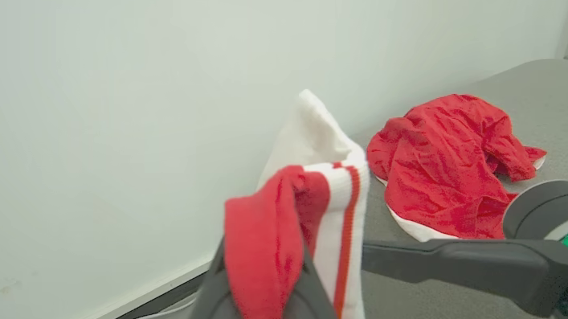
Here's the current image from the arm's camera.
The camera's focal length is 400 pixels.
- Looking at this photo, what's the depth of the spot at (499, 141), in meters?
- The depth is 0.519 meters.
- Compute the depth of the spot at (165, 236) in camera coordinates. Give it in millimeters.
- I'd say 661 millimeters.
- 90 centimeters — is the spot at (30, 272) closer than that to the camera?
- yes
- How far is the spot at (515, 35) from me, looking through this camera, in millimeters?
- Close to 1295 millimeters.
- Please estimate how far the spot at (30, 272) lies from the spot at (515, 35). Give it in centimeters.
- I get 142.5 centimeters.
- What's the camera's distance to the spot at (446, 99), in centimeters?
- That's 56.8 centimeters.
